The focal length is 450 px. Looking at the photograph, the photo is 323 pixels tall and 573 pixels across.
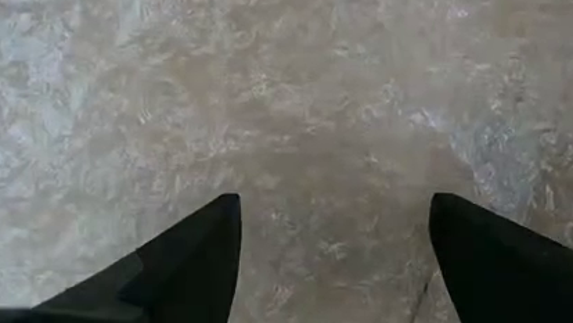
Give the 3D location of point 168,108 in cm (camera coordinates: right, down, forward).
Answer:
(-3.1, -1.4, 11.8)

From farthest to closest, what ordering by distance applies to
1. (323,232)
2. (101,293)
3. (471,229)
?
(323,232)
(471,229)
(101,293)

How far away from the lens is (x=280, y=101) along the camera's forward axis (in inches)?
4.60

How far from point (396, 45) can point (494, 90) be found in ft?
0.094

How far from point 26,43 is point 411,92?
10.3 centimetres

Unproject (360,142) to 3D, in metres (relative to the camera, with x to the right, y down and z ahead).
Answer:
(0.019, -0.005, 0.116)

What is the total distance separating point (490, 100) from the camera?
116 mm

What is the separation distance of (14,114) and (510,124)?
130 mm

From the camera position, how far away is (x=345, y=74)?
11.7cm

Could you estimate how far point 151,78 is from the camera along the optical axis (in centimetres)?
11.8

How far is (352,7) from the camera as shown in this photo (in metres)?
0.117

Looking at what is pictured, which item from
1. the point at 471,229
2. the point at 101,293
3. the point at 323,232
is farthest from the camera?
the point at 323,232

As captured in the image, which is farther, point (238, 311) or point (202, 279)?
point (238, 311)

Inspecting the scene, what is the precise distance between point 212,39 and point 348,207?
0.185 ft

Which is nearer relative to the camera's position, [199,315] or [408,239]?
[199,315]

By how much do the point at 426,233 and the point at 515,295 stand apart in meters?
0.044

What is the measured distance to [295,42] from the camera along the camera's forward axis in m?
0.117

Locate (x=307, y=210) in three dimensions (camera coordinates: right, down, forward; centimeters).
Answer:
(0.6, 1.2, 11.5)

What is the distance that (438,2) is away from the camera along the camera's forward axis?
116 mm

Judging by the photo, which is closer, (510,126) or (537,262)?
(537,262)

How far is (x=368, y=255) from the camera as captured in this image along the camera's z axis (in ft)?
0.378

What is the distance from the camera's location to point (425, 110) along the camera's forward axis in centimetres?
11.6

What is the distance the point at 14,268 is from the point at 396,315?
0.099 meters
